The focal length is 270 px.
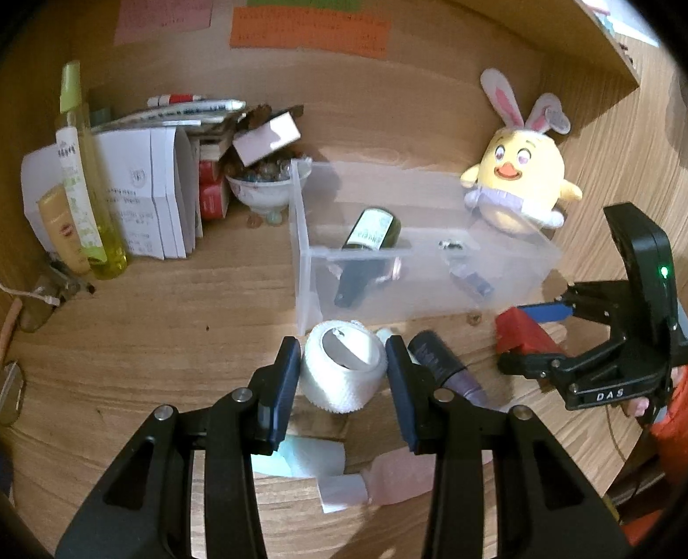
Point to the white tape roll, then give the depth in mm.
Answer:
(343, 371), 99 mm

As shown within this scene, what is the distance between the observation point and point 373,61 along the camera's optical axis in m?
0.277

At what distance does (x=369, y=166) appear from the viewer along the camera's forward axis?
0.272m

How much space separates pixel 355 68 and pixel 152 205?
30.0 cm

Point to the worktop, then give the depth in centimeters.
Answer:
[168, 326], 17.9 centimeters

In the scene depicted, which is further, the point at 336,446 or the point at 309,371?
the point at 336,446

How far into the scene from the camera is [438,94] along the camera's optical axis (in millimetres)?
323

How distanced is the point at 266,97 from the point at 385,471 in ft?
1.300

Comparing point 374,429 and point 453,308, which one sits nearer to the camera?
point 374,429

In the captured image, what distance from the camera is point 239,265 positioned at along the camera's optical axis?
9.59 inches

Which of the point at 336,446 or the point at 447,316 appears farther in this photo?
the point at 447,316

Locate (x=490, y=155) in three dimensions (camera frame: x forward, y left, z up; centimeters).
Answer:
(35.4, -23.5, 19.7)

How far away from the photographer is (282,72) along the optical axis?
0.265m

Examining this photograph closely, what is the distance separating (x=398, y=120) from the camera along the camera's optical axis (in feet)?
1.135

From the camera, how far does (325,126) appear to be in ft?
1.088

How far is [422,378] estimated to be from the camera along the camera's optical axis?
86 mm

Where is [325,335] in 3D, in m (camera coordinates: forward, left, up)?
(0.115, 0.008, -0.024)

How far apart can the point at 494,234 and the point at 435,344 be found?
0.711ft

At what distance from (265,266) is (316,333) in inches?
5.97
